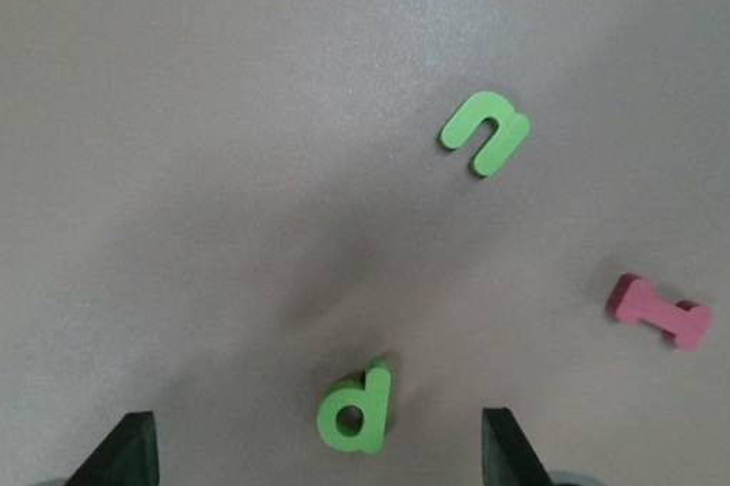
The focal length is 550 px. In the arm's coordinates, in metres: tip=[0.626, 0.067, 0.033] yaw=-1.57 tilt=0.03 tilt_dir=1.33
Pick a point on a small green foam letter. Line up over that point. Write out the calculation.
Small green foam letter: at (348, 396)
Where the gripper would land: (328, 369)
Gap right in the image ≈ 0.008 m
Gap up in the image ≈ -0.008 m
Image right, in the arm's axes = (cos(yaw), sin(yaw)) = (cos(-1.57), sin(-1.57)) = (0.001, -1.000)
Image up, in the arm's axes = (-sin(yaw), cos(yaw)) = (1.000, 0.001)
Move = gap right * image right + gap up * image up = 0.008 * (0.001, -1.000) + (-0.008) * (1.000, 0.001) = (-0.008, -0.008) m
New position = tip + move = (0.626, 0.067) + (-0.008, -0.008) = (0.618, 0.059) m
Distance to move = sqrt((-0.008)^2 + (-0.008)^2) = 0.011 m
Already lined up (within 0.02 m)? 0.011 < 0.02, so yes
